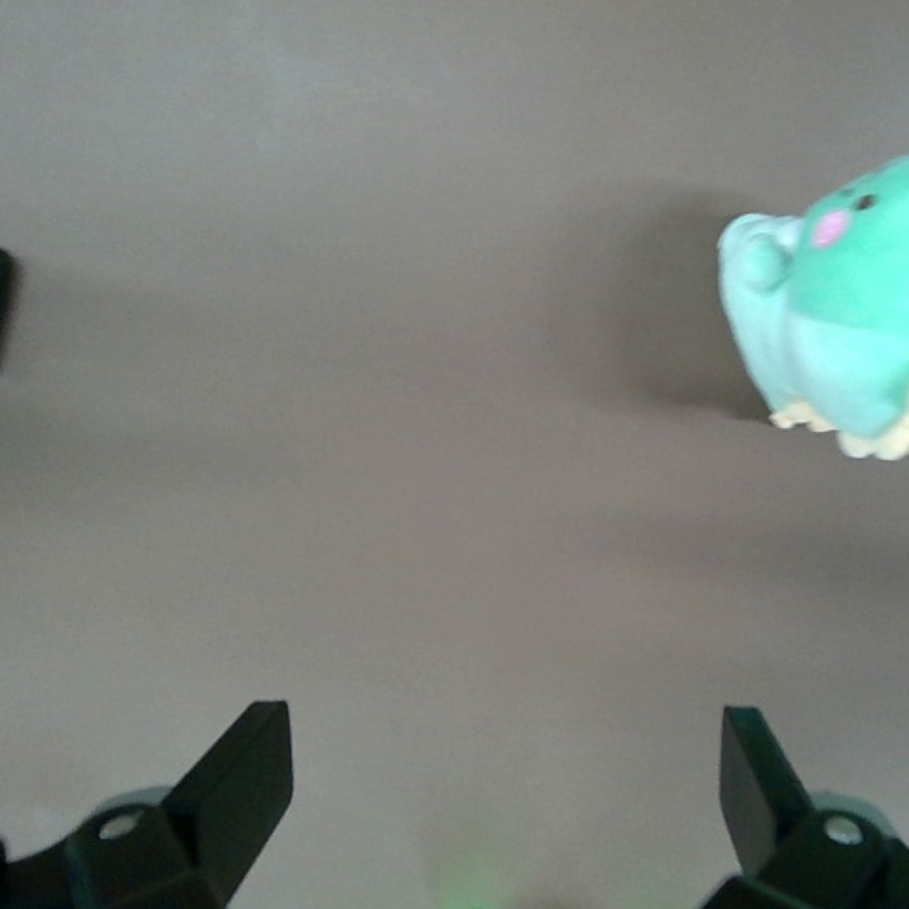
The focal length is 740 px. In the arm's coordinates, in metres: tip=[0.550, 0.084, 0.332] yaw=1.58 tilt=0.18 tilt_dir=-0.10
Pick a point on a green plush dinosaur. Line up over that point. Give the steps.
Green plush dinosaur: pixel (889, 305)
Going straight down, the gripper lands at: (549, 400)
Gap right in the image ≈ 0.143 m
Gap up in the image ≈ 0.077 m
Image right, in the arm's axes = (cos(yaw), sin(yaw)) = (cos(1.58), sin(1.58)) = (-0.009, 1.000)
Image up, in the arm's axes = (-sin(yaw), cos(yaw)) = (-1.000, -0.009)
Move = gap right × image right + gap up × image up = 0.143 × (-0.009, 1.000) + 0.077 × (-1.000, -0.009) = (-0.078, 0.142) m
Target = tip + move = (0.550, 0.084) + (-0.078, 0.142) = (0.472, 0.226) m
Distance to move = √((-0.078)² + 0.142²) = 0.162 m
Lined up before moving (within 0.02 m)? 0.162 ≥ 0.02, so no
